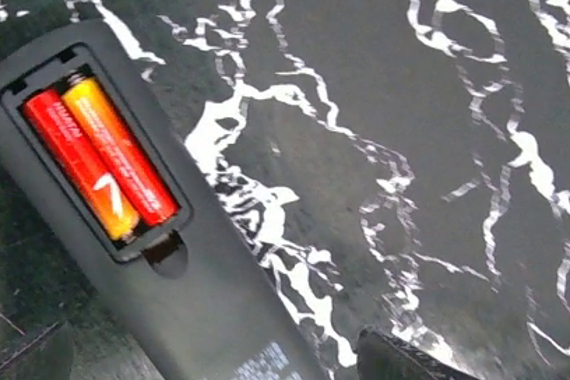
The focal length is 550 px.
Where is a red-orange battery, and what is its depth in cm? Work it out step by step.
Location: (74, 152)
Endpoints: (35, 95), (131, 233)
Span in the image = √((131 − 35)² + (233 − 95)²) = 168 px
Physical span ≈ 4.4 cm
Distance from the camera = focal length × physical span / span in the image = 550 × 4.4 / 168 = 14.4 cm
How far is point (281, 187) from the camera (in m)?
0.184
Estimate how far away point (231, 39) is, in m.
0.170
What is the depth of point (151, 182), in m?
0.151
